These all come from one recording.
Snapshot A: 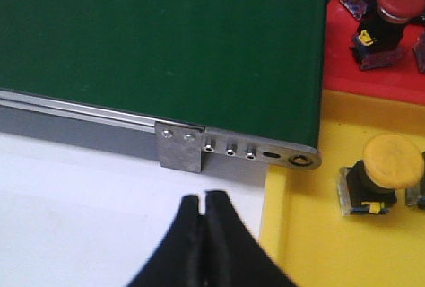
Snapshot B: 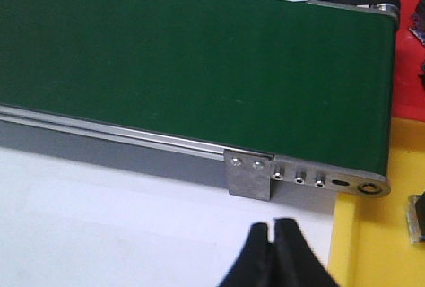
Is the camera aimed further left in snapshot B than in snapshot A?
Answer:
Yes
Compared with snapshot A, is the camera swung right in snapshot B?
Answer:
No
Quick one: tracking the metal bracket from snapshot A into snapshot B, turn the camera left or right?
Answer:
Right
